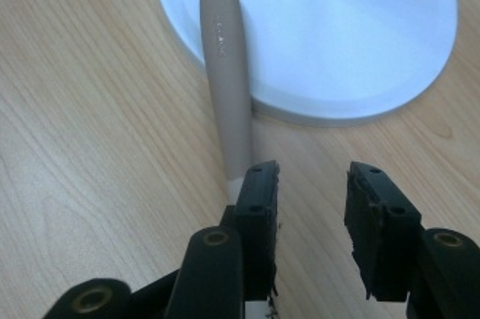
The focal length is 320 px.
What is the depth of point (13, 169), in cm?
15.8
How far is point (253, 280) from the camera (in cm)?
7.8
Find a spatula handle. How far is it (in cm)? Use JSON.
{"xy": [228, 88], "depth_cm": 16.6}
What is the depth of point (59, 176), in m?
0.161
